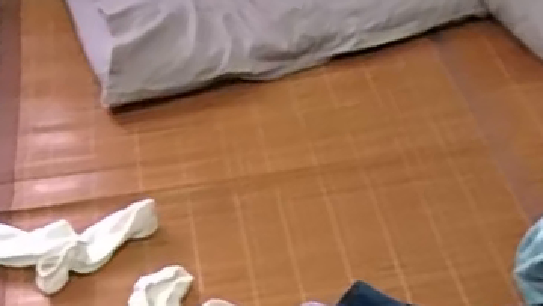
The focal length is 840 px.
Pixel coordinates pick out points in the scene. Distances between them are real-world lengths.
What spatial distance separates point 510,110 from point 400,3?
0.265m

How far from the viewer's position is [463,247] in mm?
1116

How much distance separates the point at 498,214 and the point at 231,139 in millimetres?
419

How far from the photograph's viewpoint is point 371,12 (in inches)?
56.74

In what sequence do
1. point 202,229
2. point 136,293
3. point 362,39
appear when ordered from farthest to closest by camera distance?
point 362,39 > point 202,229 > point 136,293

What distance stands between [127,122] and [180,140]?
0.102 m

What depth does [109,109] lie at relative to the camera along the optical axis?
4.469ft

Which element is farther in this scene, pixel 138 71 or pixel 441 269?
pixel 138 71

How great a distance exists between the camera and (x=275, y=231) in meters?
1.158

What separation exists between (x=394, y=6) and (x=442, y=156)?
31.8cm

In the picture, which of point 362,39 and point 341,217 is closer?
point 341,217

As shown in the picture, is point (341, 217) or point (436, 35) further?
point (436, 35)

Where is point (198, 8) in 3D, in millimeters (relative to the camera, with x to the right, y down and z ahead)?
(-122, -242, 1430)

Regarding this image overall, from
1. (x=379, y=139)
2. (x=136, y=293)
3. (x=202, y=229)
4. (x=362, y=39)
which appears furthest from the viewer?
(x=362, y=39)

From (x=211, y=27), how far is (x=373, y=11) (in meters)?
0.275

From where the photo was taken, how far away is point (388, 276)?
1.088 metres

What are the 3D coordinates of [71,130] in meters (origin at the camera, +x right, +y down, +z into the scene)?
(-0.318, -0.036, 1.350)

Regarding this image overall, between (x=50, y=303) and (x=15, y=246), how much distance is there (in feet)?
0.364

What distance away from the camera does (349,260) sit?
111.6 centimetres

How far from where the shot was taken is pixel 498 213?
1.153m

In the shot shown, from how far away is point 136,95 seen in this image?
135.5 cm

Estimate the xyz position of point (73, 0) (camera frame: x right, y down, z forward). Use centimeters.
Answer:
(-34.3, -26.3, 147.8)

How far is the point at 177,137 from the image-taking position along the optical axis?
4.332ft
